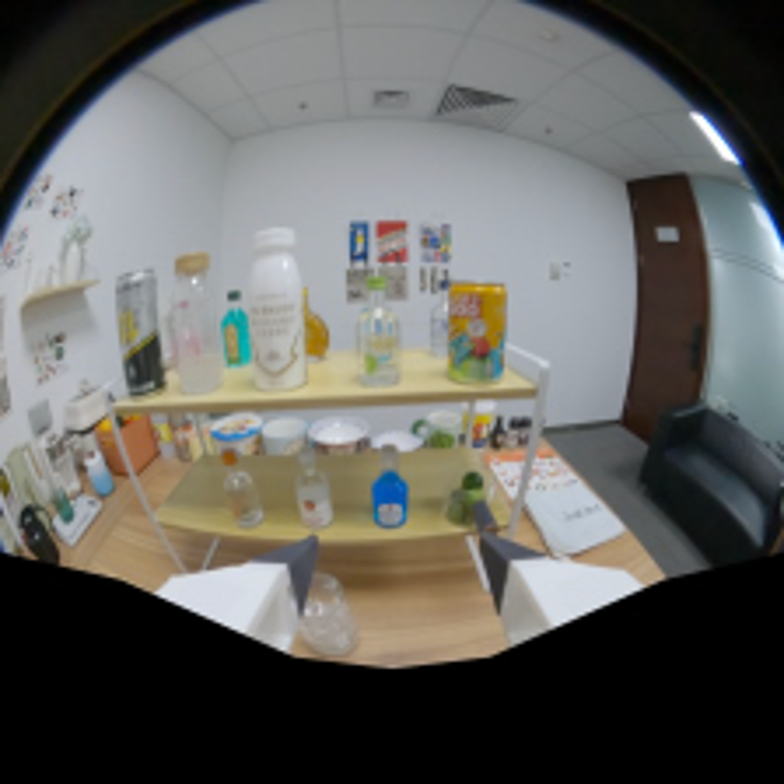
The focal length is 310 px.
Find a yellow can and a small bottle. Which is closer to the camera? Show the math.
Yellow can: at (477, 313), depth ≈ 25.2 cm
Small bottle: at (390, 491), depth ≈ 31.4 cm
Compare the depths: 25.2 < 31.4
Closer: yellow can
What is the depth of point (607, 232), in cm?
189.1
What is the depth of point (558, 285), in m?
2.028
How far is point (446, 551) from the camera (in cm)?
47.4
